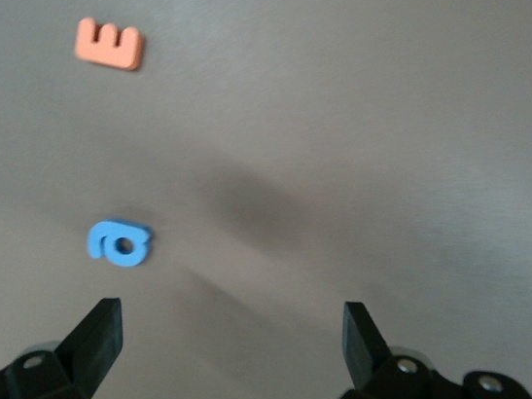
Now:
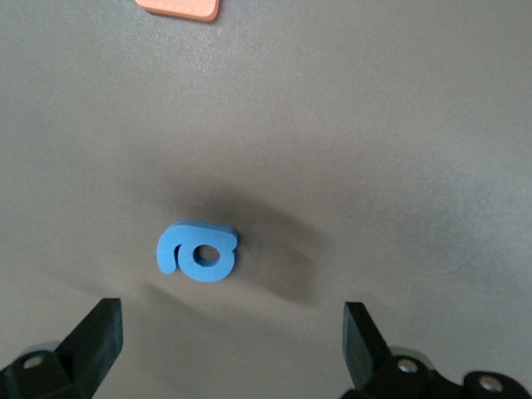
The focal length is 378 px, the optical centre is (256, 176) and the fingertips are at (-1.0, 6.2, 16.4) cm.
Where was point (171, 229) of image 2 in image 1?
[98, 224]
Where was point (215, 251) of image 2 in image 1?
[131, 243]
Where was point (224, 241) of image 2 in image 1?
[137, 235]
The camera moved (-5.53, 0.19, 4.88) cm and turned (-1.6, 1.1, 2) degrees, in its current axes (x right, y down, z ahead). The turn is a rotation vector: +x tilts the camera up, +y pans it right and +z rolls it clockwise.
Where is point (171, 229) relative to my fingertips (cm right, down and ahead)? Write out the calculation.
In image 1: (98, 224)
Lens distortion: small
With the camera's turn undone = (98, 224) rotated by (1.6, -1.1, -2) degrees = (92, 219)
Shift in x = 92 - 171 = -79 px
Pixels from centre = 92 - 256 = -164 px
Depth = (focal length · move right - pixels from centre · move ahead) / shift = (378 · (-5.53) - (-164) · 4.88) / (-79) = (-2090.34 - (-800.32)) / (-79) = -1290.02 / (-79) = 16.3 cm
Right of the camera = (x - centre x) · depth / focal length = (171 - 256) · 16.3 / 378 = -3.7 cm
Down from the camera = (y - centre y) · depth / focal length = (229 - 176) · 16.3 / 378 = 2.3 cm
Offset = (right, down, depth) - fingertips = (-3.7, 2.3, 16.3) - (-1.0, 6.2, 16.4) = (-2.7, -3.9, -0.1) cm
Would closing now pinch that exact spot? no
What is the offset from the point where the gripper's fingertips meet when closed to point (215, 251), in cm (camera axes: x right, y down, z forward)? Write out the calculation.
In image 1: (131, 243)
Lens distortion: small
With the camera's turn undone = (131, 243) rotated by (1.6, -1.1, -2) degrees = (126, 237)
Shift in x = 126 - 215 = -89 px
Pixels from centre = 126 - 256 = -130 px
Depth = (focal length · move right - pixels from centre · move ahead) / shift = (378 · (-5.53) - (-130) · 4.88) / (-89) = (-2090.34 - (-634.4)) / (-89) = -1455.94 / (-89) = 16.4 cm
Right of the camera = (x - centre x) · depth / focal length = (215 - 256) · 16.4 / 378 = -1.8 cm
Down from the camera = (y - centre y) · depth / focal length = (251 - 176) · 16.4 / 378 = 3.3 cm
Offset = (right, down, depth) - fingertips = (-1.8, 3.3, 16.4) - (-1.0, 6.2, 16.4) = (-0.8, -2.9, 0.0) cm
Would closing now pinch that exact spot? no
